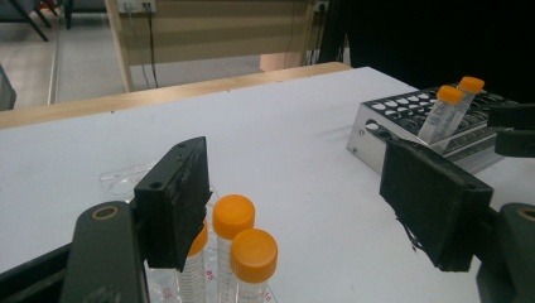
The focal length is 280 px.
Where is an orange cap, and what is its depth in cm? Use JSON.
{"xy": [252, 246], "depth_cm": 11.8}
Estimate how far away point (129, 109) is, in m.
0.435
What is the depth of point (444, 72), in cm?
109.2
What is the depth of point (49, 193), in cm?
28.5
